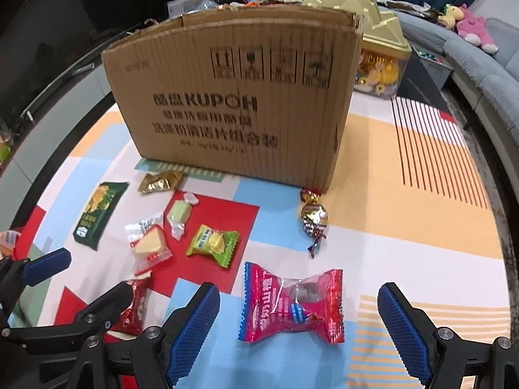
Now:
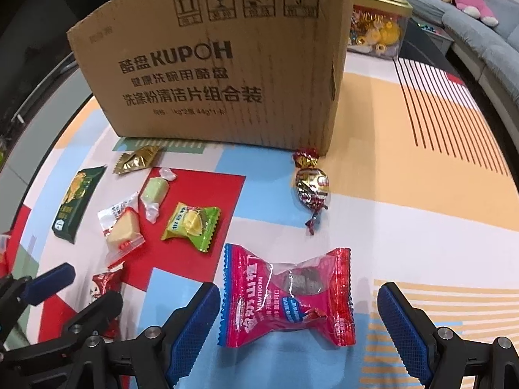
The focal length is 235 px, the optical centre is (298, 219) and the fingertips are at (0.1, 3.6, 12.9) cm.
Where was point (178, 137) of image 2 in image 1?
[199, 165]
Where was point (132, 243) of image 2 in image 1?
[160, 255]
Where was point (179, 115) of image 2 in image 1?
[204, 149]
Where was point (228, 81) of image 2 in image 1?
[252, 128]
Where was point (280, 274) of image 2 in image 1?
[288, 286]
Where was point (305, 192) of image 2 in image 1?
[309, 223]
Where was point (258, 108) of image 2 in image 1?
[274, 153]
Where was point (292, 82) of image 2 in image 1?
[304, 136]
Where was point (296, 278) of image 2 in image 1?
[300, 290]
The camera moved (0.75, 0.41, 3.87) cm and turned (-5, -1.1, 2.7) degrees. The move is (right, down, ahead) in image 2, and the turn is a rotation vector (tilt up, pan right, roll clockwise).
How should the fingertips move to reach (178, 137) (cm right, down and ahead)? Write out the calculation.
Match in image 1: (199, 165)
Lens distortion: too large to triangulate
Estimated depth: about 18.5 cm
Right of the camera: about -11.0 cm
Down from the camera: about -7.5 cm
Offset = (right, down, depth) - fingertips = (-11.0, -7.5, 18.5) - (0.1, 3.6, 12.9) = (-11.1, -11.1, 5.6) cm
Would closing now pinch that exact spot? no
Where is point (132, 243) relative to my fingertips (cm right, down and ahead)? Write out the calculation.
Match in image 1: (160, 255)
Lens distortion: too large to triangulate
Estimated depth: about 13.6 cm
Right of the camera: about -11.8 cm
Down from the camera: about 1.7 cm
Offset = (right, down, depth) - fingertips = (-11.8, 1.7, 13.6) - (0.1, 3.6, 12.9) = (-11.9, -1.9, 0.7) cm
Would closing now pinch that exact spot? no
